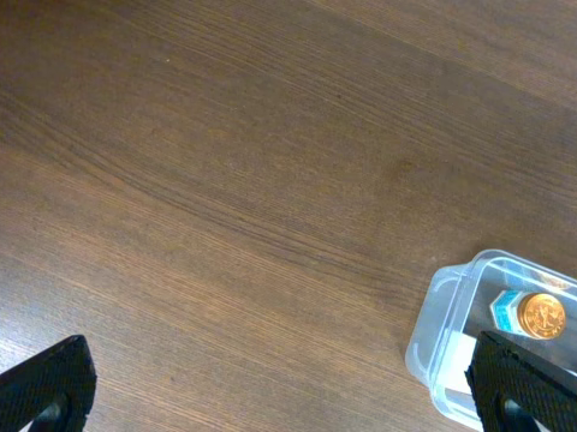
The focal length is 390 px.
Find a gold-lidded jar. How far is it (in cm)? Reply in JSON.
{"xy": [540, 310], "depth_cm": 34.0}
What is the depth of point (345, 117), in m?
0.42
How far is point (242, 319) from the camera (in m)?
0.38
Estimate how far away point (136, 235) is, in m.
0.39
